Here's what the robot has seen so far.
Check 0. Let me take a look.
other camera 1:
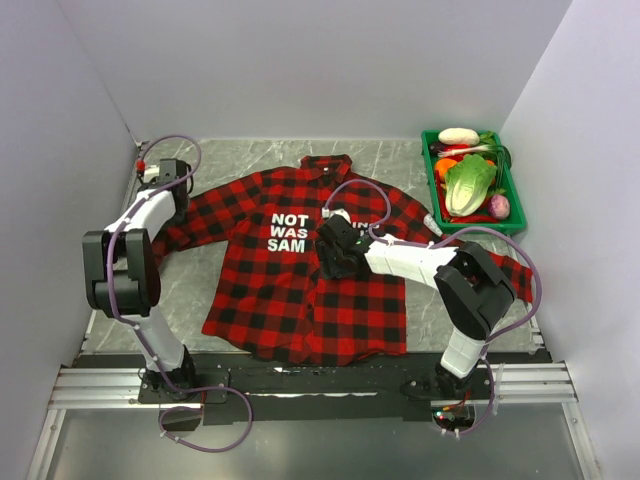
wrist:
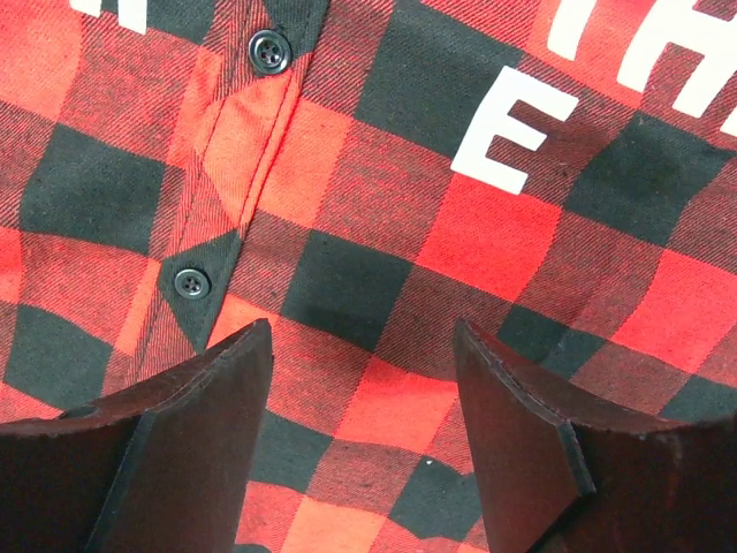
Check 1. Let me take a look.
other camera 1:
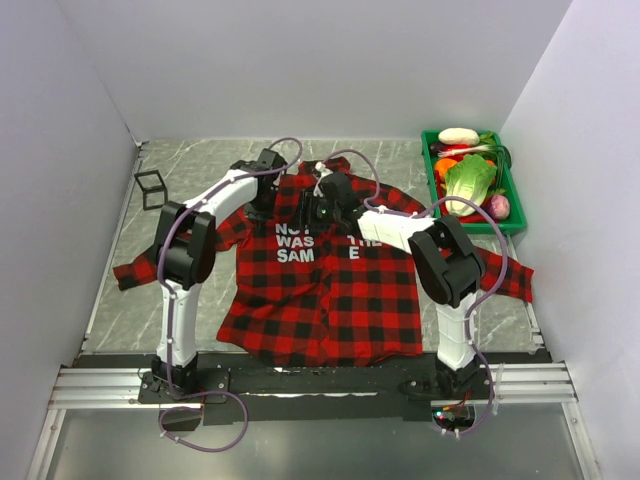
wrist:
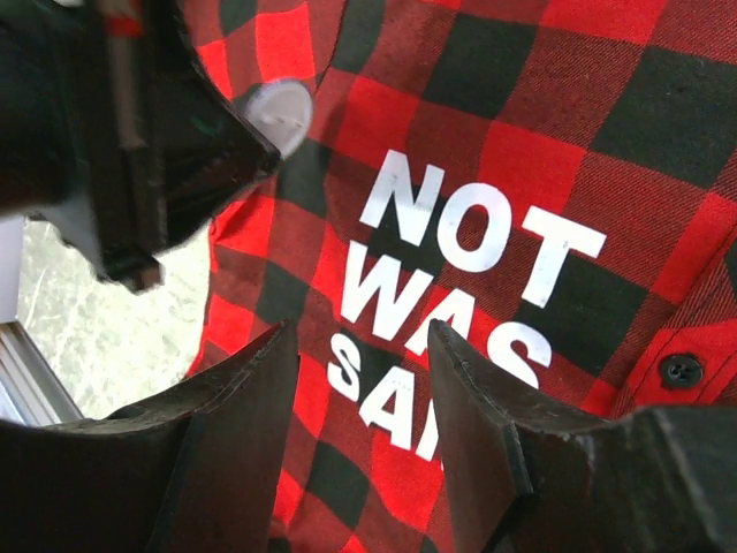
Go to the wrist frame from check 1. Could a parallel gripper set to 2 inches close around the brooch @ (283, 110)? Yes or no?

Yes

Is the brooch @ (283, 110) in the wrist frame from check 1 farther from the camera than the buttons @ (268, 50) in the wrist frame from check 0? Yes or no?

Yes

